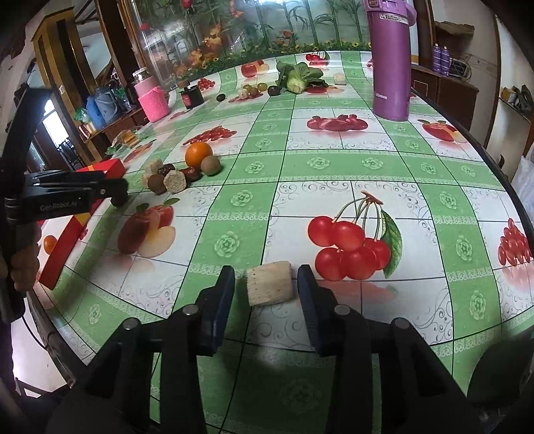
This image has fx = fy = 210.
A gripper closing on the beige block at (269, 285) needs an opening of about 1.0 in.
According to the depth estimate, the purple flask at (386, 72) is 7.7 in from the camera.
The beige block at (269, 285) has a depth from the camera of 4.3 in.
